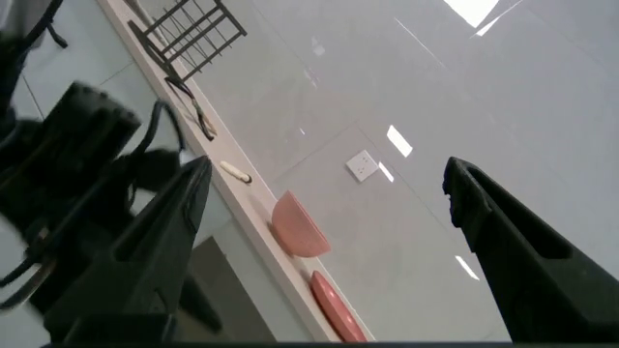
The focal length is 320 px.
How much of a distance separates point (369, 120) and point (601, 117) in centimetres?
74.2

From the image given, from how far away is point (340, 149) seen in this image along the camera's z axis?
3.731 feet

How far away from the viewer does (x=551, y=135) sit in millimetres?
1021

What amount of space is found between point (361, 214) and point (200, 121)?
0.621 metres

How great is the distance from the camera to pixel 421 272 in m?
0.985

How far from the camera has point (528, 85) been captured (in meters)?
1.074

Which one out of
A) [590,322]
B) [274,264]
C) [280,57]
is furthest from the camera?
[280,57]

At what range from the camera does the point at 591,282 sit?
6.8 cm

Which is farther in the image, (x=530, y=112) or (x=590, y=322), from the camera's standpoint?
(x=530, y=112)

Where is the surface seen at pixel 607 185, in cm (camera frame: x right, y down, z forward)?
(93.8, 3.0, 95.2)

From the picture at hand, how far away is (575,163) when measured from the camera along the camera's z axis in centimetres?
98.5

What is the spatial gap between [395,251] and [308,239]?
551mm

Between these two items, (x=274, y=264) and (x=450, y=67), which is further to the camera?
(x=450, y=67)

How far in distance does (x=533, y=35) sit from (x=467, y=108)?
14.80 inches

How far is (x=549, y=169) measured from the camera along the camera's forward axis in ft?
3.269

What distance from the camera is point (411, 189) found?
1054 millimetres

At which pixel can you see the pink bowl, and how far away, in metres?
(294, 227), 0.572 metres

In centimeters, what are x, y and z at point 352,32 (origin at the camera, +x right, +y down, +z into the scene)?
(19.3, -57.4, 125.3)

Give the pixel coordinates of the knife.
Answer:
(232, 173)
